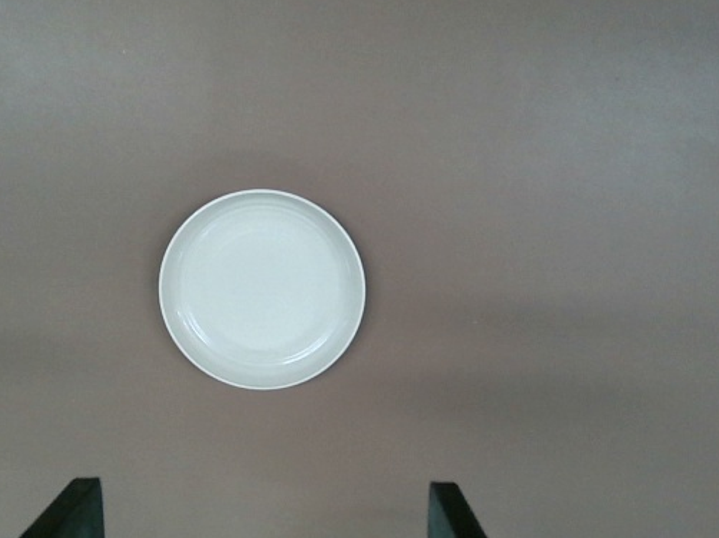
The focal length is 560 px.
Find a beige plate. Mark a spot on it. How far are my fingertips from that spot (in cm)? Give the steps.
Where the fingertips would meet: at (270, 494), depth: about 16.4 cm
Beige plate: at (264, 288), depth: about 55.5 cm
Ahead = object depth - fingertip depth = 55.5 - 16.4 = 39.1 cm
Right of the fingertips: about -3.2 cm
Down from the fingertips: about -6.4 cm
Total distance = sqrt(ahead^2 + right^2 + down^2) = sqrt(39.1^2 + (-3.2)^2 + (-6.4)^2) = 39.7 cm
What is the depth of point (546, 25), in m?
0.505
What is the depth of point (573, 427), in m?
0.596
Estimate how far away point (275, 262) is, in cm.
54.9
